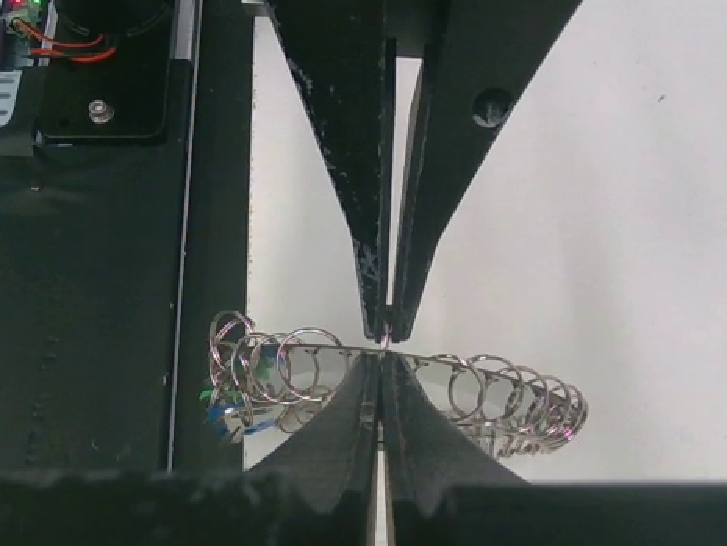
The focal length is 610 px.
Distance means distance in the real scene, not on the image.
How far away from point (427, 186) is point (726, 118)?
1.192ft

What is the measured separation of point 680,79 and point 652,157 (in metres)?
0.075

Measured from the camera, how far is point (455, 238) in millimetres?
350

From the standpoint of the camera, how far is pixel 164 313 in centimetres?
31.7

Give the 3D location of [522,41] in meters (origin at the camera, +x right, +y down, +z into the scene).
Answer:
(0.027, -0.039, 0.103)

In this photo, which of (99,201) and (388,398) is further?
(99,201)

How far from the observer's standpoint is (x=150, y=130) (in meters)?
0.357

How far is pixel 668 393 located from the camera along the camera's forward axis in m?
0.318

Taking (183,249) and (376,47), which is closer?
(376,47)

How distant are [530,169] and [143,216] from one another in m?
0.228

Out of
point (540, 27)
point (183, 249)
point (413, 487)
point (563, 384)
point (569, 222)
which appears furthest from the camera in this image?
point (569, 222)

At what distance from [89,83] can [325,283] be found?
18.7 centimetres

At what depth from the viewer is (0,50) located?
1.271 feet

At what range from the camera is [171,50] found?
384mm

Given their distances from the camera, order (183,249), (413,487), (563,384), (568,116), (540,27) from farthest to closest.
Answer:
(568,116) → (183,249) → (563,384) → (540,27) → (413,487)

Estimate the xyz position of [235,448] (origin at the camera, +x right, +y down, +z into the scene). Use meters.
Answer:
(-0.062, 0.085, 0.295)

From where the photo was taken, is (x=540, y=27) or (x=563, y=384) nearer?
(x=540, y=27)

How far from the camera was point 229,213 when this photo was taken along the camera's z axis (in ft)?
1.150

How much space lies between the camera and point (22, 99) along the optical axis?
36.5 centimetres

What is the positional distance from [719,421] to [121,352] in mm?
313

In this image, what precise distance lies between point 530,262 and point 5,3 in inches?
14.57

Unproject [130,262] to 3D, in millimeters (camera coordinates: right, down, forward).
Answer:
(-123, -6, 327)

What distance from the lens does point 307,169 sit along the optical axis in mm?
363
